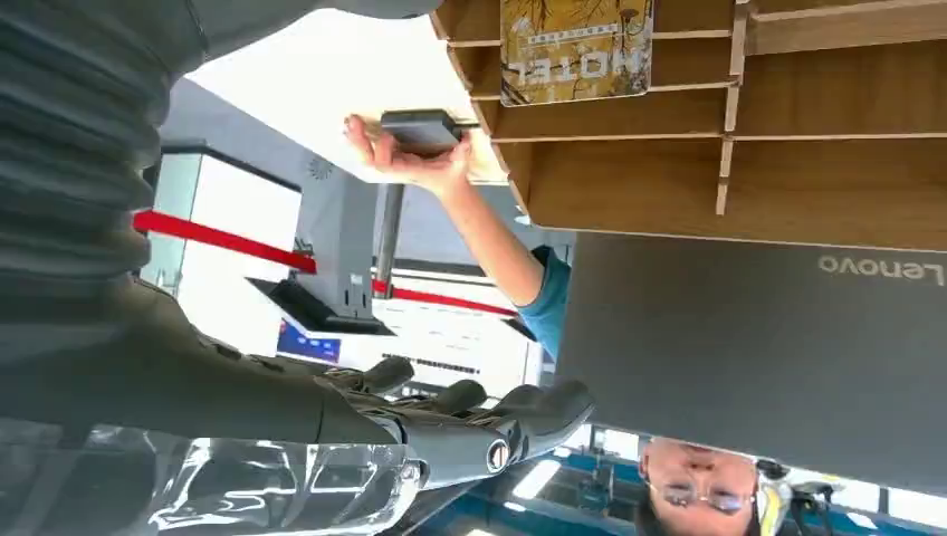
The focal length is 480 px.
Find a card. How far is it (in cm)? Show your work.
Pixel: (575, 44)
Opposite edges: (500, 53), (651, 53)
Size in the image = 651 - 500 = 151 px
True size: about 5.4 cm
Depth = focal length * true size / size in the image = 480 * 5.4 / 151 = 17.2 cm
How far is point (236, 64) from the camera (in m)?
0.419
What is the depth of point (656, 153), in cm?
25.3
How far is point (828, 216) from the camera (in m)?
0.216
